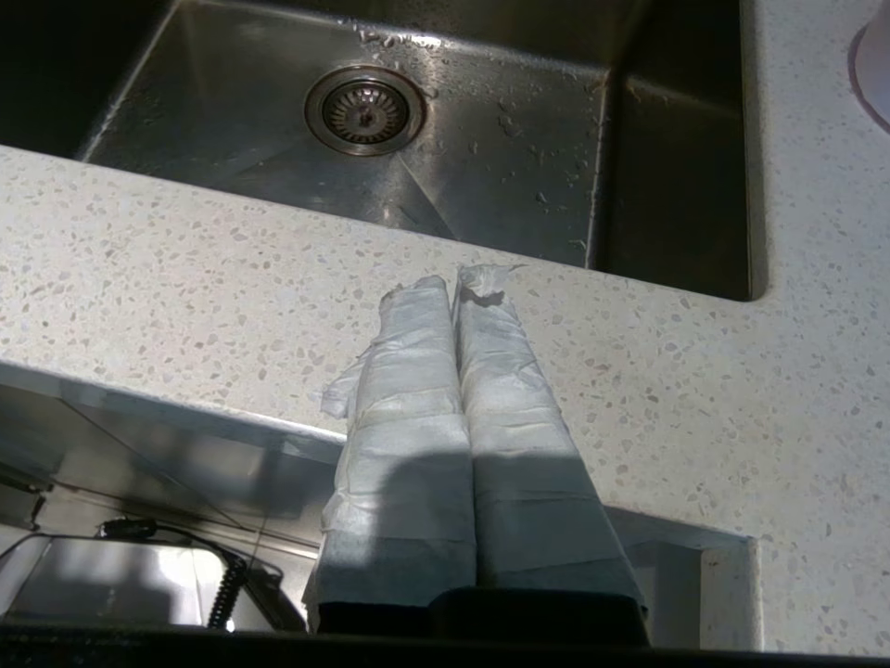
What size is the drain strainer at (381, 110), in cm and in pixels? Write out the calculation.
Actual size: about 11.7 cm
Endpoints: (306, 110), (423, 110)
Size in pixels = 423 - 306 = 117 px
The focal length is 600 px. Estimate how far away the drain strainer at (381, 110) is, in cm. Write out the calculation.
Depth = focal length * actual size / size in pixels = 600 * 11.7 / 117 = 60.0 cm
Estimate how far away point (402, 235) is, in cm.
25.5
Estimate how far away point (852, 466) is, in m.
0.218
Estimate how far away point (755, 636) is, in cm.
19.4
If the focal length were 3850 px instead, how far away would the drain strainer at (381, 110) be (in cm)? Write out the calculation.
Depth = focal length * actual size / size in pixels = 3850 * 11.7 / 117 = 385.0 cm
